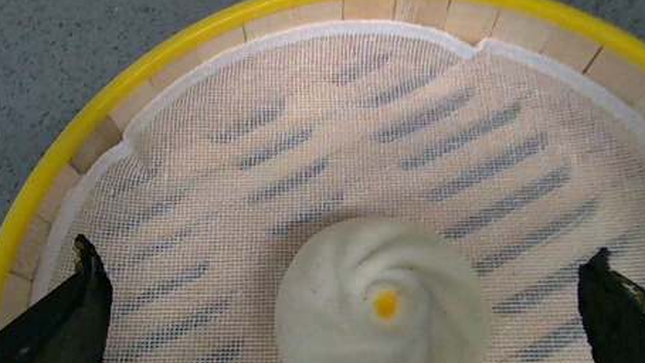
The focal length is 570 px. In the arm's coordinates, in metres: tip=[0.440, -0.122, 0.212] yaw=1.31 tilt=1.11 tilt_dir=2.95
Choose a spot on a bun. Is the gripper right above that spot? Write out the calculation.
Bun: at (383, 322)
Going straight down, the gripper lands at: (342, 347)
Gap right in the image ≈ 0.010 m
Gap up in the image ≈ 0.005 m
Image right, in the arm's axes = (cos(yaw), sin(yaw)) = (cos(1.31), sin(1.31)) = (0.258, 0.966)
Image up, in the arm's axes = (-sin(yaw), cos(yaw)) = (-0.966, 0.258)
Move = gap right × image right + gap up × image up = 0.010 × (0.258, 0.966) + 0.005 × (-0.966, 0.258) = (-0.002, 0.011) m
New position = tip + move = (0.440, -0.122) + (-0.002, 0.011) = (0.438, -0.111) m
Length of the move = √((-0.002)² + 0.011²) = 0.011 m
Lined up (within 0.02 m)? 0.011 < 0.02, so yes
